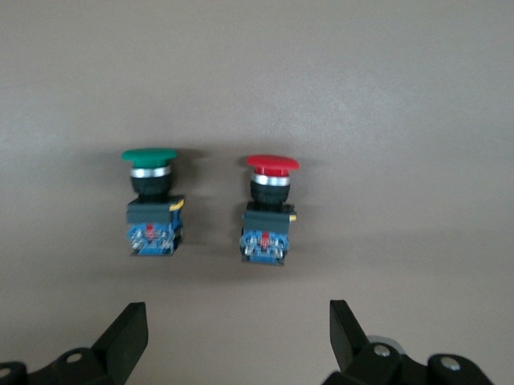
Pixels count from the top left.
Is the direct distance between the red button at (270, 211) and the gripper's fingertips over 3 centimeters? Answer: Yes.
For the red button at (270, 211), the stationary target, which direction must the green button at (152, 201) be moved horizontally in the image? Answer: right
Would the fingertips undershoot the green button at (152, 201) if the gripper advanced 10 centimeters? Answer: No.
